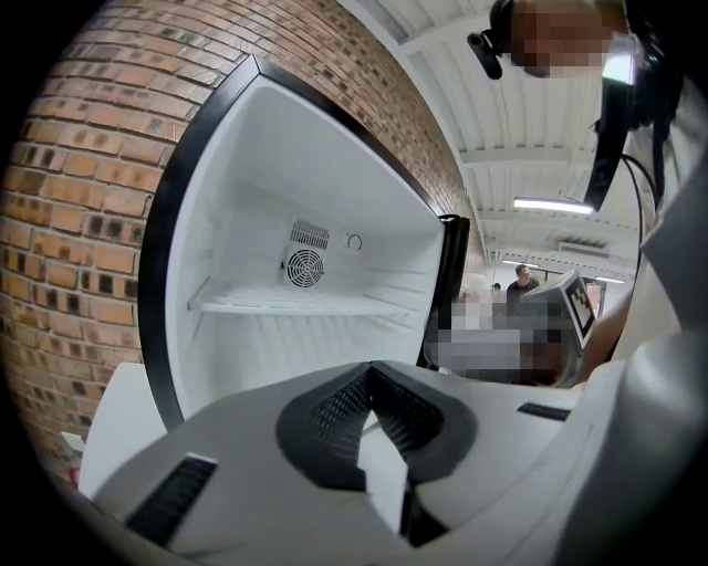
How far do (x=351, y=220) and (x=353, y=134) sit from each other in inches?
8.89

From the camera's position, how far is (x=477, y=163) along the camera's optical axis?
1.532 m

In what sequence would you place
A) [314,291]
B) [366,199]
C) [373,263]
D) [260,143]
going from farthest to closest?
[373,263] → [314,291] → [366,199] → [260,143]

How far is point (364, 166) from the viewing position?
0.180m

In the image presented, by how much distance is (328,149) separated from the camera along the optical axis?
0.155 metres

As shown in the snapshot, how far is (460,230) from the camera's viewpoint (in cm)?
32.2

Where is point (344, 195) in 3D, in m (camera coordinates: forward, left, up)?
(0.256, 0.035, 0.137)

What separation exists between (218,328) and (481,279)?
5.804 ft

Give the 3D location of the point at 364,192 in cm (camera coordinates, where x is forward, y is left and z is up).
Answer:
(24.2, 0.2, 13.3)

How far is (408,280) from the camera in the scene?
372 mm

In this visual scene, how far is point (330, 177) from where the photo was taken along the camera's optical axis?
0.686 feet

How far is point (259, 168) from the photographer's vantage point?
0.184 meters

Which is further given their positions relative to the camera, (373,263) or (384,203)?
(373,263)

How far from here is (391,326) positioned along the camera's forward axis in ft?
1.256

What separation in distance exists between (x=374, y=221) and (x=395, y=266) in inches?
4.77

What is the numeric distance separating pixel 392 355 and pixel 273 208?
1.323 feet

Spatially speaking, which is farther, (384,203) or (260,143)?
(384,203)

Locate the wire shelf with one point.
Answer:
(293,305)
